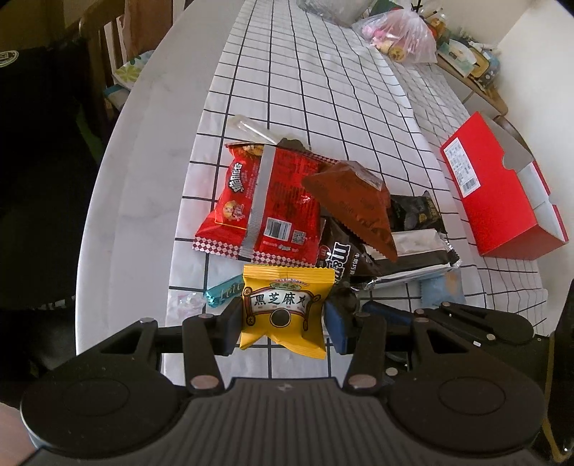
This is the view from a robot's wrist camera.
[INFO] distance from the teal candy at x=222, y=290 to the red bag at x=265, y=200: 7cm
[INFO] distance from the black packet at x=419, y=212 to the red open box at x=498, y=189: 17cm
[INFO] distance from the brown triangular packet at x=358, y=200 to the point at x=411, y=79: 57cm
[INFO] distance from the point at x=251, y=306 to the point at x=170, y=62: 34cm
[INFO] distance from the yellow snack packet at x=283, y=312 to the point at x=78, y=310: 15cm
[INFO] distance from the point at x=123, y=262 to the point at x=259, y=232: 11cm
